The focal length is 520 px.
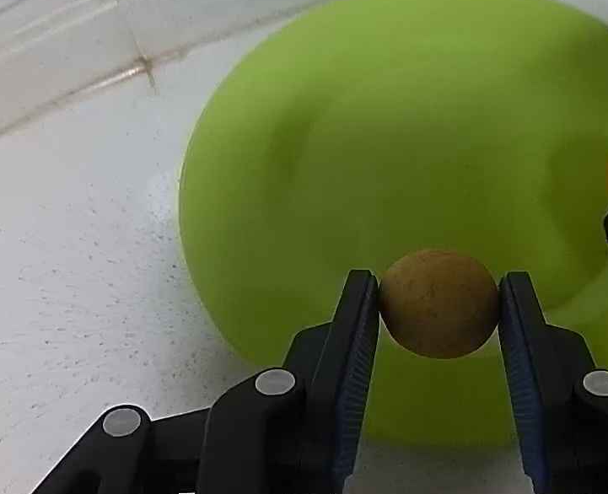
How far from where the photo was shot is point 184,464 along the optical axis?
3.07 inches

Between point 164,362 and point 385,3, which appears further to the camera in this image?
point 385,3

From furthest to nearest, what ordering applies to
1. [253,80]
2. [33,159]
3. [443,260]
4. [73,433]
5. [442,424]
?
1. [33,159]
2. [253,80]
3. [73,433]
4. [442,424]
5. [443,260]

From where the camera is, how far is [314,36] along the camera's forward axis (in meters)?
0.227

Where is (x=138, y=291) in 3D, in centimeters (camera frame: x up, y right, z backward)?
(-1.9, -6.7, -20.2)

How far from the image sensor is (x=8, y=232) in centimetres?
23.0

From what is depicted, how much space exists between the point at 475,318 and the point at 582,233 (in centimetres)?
9.5

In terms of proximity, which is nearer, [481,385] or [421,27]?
[481,385]

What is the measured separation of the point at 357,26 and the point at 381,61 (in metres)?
0.022

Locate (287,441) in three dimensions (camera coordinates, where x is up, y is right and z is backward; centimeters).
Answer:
(-3.1, -0.4, -7.9)

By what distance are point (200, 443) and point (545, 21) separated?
0.761 feet

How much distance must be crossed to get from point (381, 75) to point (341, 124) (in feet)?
0.110

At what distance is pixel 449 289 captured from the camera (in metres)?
0.107

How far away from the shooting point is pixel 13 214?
9.24 inches

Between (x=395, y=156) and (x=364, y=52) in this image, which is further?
(x=364, y=52)

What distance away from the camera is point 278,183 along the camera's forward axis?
202 mm

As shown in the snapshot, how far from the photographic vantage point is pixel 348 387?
0.088 m

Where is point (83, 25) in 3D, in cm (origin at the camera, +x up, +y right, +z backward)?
(10.6, -12.2, -23.7)

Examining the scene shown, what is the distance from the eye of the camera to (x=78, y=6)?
0.768ft

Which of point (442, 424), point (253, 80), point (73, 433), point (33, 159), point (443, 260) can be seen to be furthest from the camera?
point (33, 159)

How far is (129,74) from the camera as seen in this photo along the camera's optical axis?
0.875ft

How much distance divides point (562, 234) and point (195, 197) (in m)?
0.137
